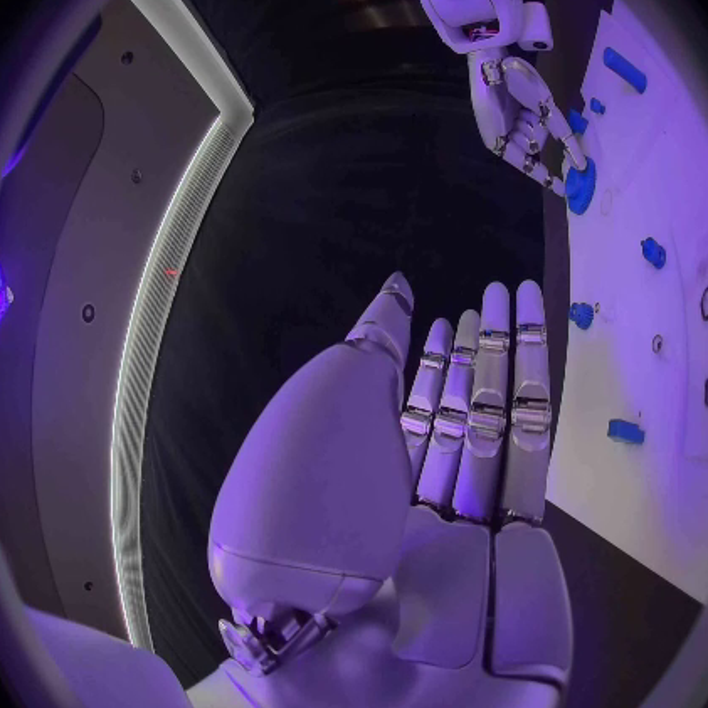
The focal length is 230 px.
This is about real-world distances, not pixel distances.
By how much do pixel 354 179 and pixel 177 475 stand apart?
4.016ft

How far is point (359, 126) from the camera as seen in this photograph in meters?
0.811

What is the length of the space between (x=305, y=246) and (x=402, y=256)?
343 millimetres

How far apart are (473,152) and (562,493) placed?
2.688 ft

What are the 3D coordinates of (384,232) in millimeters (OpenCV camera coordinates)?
(87, -289, 643)

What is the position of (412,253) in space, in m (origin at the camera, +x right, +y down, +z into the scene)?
(0.159, -0.224, 0.596)

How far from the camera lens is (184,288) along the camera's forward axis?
1055 millimetres

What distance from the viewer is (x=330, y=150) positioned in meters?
0.833

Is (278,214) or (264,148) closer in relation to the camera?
(278,214)

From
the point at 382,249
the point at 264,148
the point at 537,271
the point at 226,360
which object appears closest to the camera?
the point at 537,271

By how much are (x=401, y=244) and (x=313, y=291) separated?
28.4cm

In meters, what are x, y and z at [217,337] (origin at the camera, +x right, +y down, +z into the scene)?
(-0.552, -0.059, 0.839)

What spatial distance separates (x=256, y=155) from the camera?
1.084m

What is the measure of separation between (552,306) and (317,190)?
2.728ft

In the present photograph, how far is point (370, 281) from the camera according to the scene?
0.625 m

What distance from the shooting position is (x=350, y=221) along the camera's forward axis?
2.294 ft

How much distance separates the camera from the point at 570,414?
0.158 meters

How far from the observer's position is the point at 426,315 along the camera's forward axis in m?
0.549

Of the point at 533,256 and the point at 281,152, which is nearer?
the point at 533,256

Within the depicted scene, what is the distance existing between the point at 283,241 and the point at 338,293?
0.327 metres

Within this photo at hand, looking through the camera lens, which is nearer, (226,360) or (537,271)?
(537,271)

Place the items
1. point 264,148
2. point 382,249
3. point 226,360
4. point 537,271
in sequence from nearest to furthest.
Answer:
point 537,271 < point 382,249 < point 226,360 < point 264,148

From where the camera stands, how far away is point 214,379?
31.58 inches
